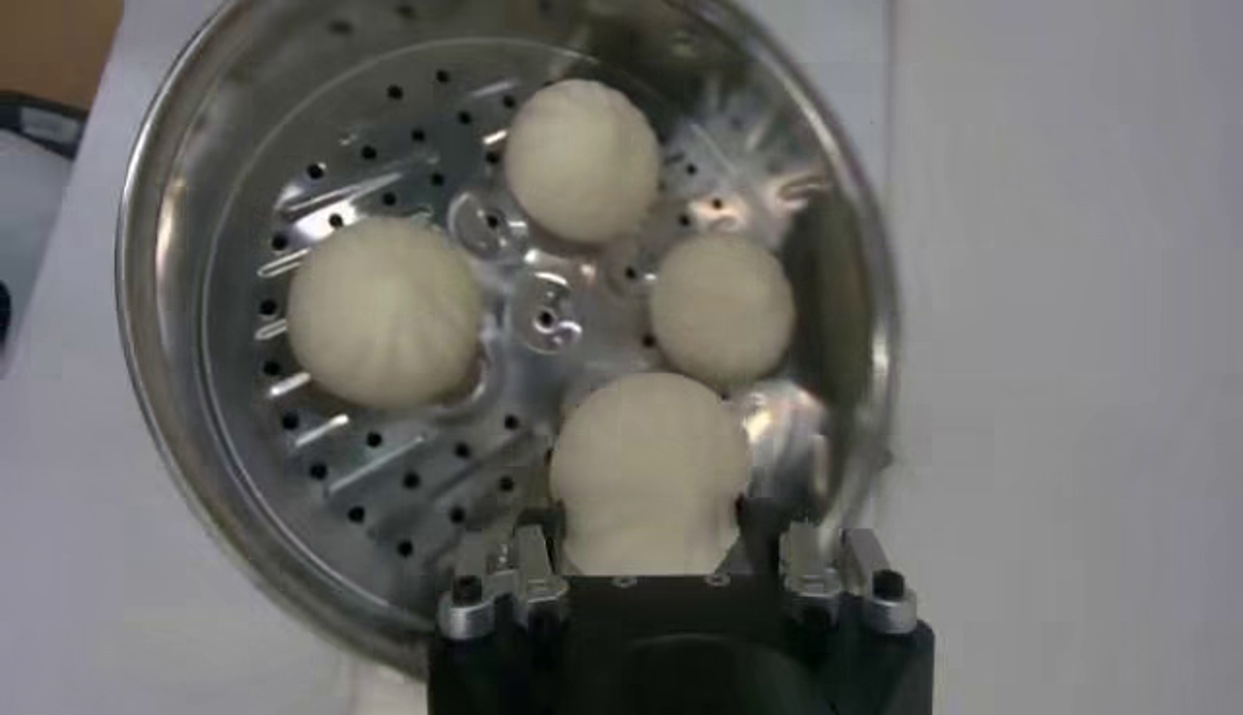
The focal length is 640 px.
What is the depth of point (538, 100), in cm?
28.6
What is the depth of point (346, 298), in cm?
23.3
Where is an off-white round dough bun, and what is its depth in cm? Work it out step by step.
Position in the image: (385, 302)
Endpoints: (288, 312), (482, 312)
Apparent span = 482 − 288 = 194 px
Actual span ≈ 7.2 cm
Distance from the camera = focal length × actual span / apparent span = 640 × 7.2 / 194 = 23.8 cm
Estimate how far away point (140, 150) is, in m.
0.19
